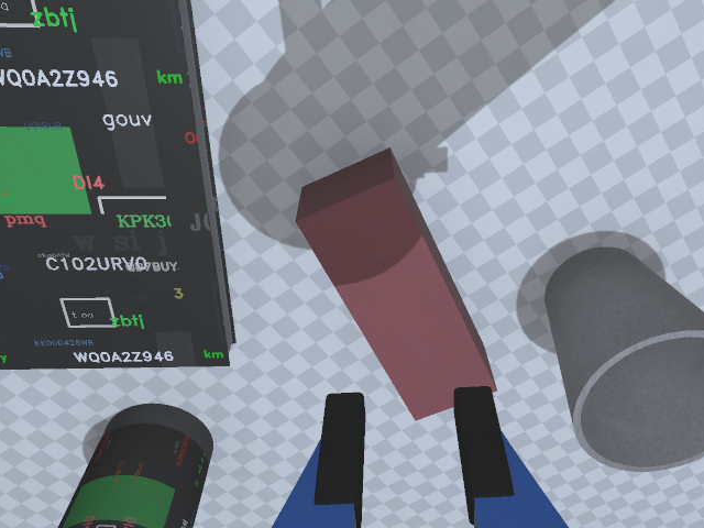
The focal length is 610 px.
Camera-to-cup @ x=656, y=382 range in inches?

Approximately 10.7 inches.

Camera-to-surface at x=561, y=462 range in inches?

Approximately 14.2 inches.

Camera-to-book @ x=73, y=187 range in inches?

Approximately 9.9 inches.

